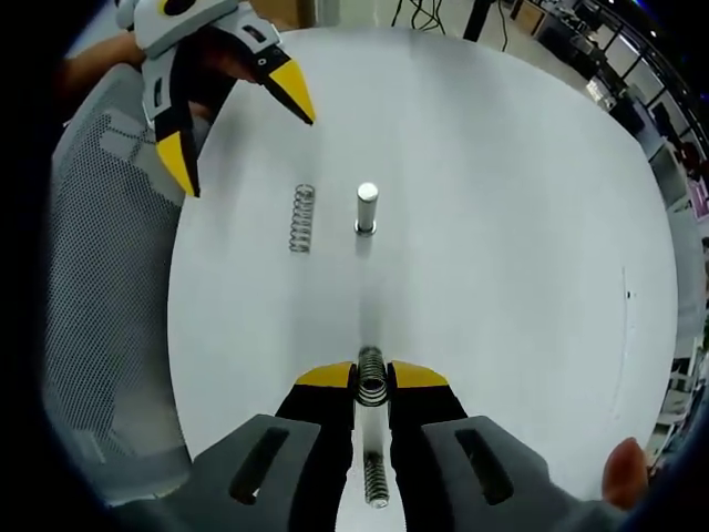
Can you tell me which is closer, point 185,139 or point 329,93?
point 185,139

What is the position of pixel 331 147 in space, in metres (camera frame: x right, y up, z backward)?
(-0.029, 0.103, -0.192)

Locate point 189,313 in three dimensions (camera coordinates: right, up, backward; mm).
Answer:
(-149, -43, -159)

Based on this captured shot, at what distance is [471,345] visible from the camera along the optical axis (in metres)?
0.158

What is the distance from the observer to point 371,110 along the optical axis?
0.203m

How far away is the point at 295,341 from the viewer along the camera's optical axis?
0.157 m

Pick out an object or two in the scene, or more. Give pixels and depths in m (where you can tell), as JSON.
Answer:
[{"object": "mesh chair", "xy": [104, 289]}, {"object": "bare metal pin", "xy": [366, 208], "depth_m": 0.134}, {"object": "loose spring", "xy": [299, 218], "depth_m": 0.176}]

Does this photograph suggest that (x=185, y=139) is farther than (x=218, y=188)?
No

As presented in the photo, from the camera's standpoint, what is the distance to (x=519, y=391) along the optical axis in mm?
149

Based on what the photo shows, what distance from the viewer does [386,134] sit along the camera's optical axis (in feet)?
0.644

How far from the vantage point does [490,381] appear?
15.2cm

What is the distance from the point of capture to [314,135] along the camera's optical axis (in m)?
0.195

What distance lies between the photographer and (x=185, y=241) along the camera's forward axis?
0.566ft

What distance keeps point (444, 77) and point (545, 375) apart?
0.362 metres

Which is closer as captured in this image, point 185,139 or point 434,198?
point 185,139

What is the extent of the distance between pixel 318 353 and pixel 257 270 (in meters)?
0.077

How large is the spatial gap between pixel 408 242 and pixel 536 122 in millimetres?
279

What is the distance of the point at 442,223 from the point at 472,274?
0.154 feet
